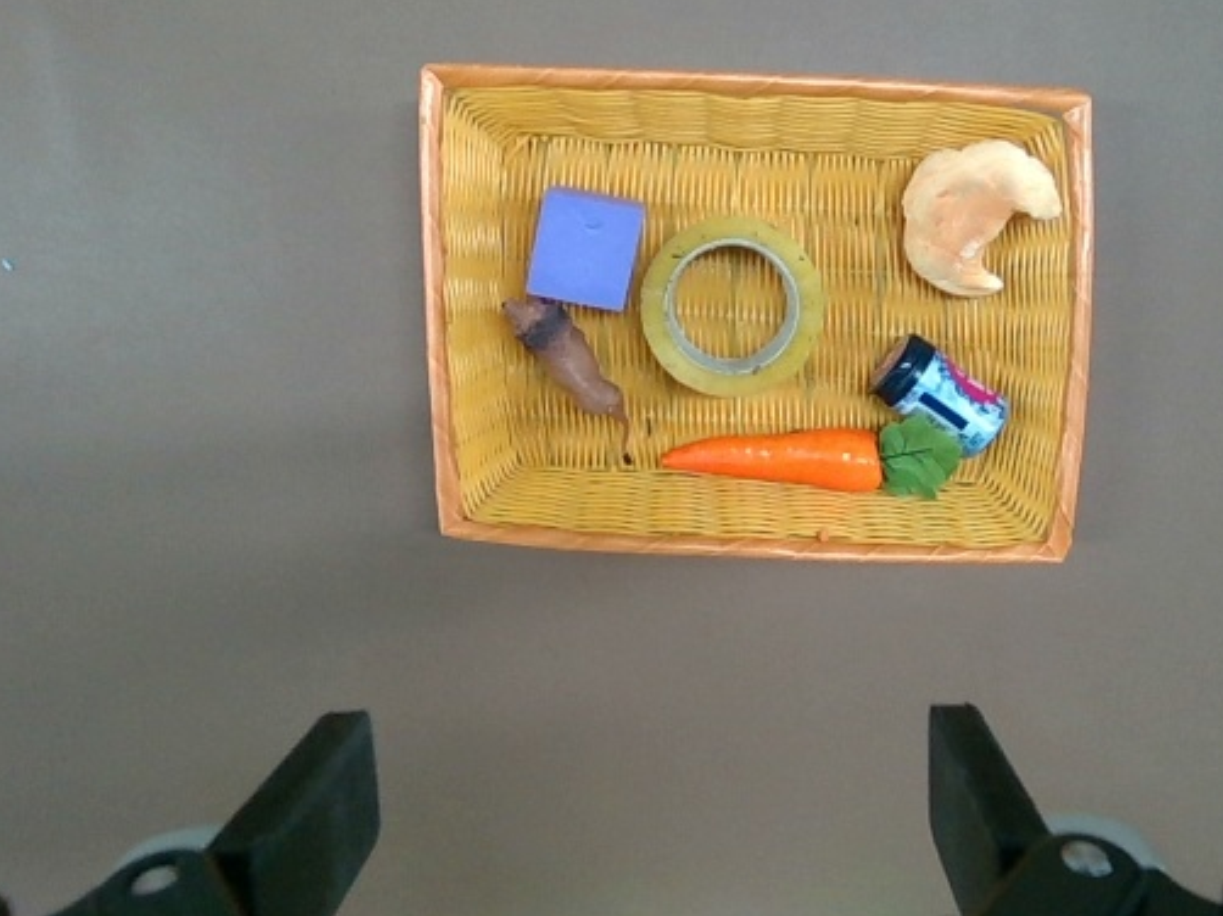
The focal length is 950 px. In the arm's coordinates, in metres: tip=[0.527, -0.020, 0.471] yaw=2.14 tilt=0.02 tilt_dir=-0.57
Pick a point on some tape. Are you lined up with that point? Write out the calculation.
Tape: at (659, 310)
Where the gripper would land: (707, 389)
Gap right in the picture ~ -0.029 m
Gap up in the picture ~ 0.049 m
Picture right, in the arm's axes = (cos(yaw), sin(yaw)) = (cos(2.14), sin(2.14)) = (-0.539, 0.842)
Picture up, in the arm's axes = (-sin(yaw), cos(yaw)) = (-0.842, -0.539)
Move = gap right * picture right + gap up * picture up = -0.029 * (-0.539, 0.842) + 0.049 * (-0.842, -0.539) = (-0.026, -0.051) m
New position = tip + move = (0.527, -0.020) + (-0.026, -0.051) = (0.501, -0.071) m
Length of the move = sqrt((-0.026)**2 + (-0.051)**2) = 0.057 m
Lined up (within 0.02 m)? 0.057 >= 0.02, so no
